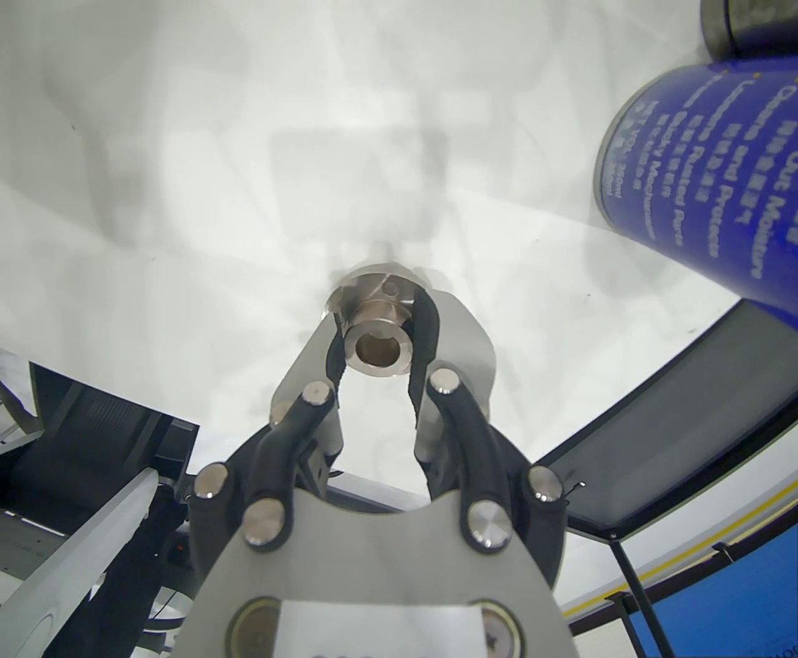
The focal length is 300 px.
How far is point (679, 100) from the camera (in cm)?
7.7
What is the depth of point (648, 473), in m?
0.55
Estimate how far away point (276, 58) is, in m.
0.10
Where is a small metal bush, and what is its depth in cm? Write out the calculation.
Pixel: (374, 357)
Edges: (327, 308), (409, 325)
Apparent size = √((409 - 327)² + (325 - 308)²) = 84 px
Real size ≈ 3.8 cm
Distance = focal length · real size / apparent size = 300 · 3.8 / 84 = 13.6 cm
